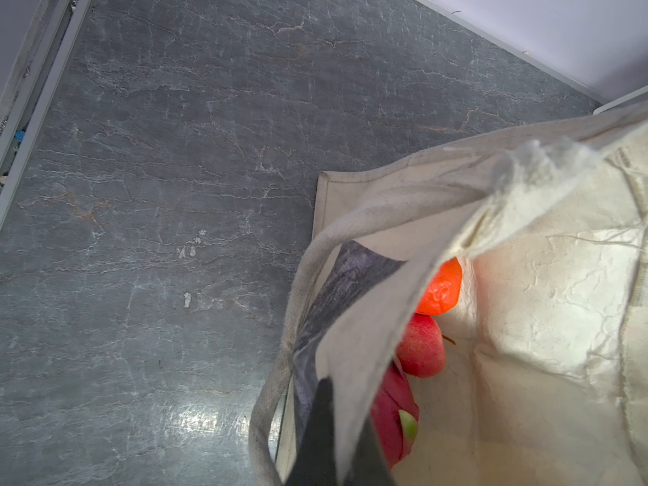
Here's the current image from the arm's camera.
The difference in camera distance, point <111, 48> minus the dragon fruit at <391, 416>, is 6.5 centimetres.
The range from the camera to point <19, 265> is 26.3 centimetres.
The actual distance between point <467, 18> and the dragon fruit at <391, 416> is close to 56.3 centimetres.
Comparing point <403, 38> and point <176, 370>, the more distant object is point <403, 38>.
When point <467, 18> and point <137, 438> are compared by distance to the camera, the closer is point <137, 438>.
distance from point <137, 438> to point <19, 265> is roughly 18.7 centimetres
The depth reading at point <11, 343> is 25.6 centimetres.
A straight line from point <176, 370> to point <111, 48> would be 33.0 centimetres long.
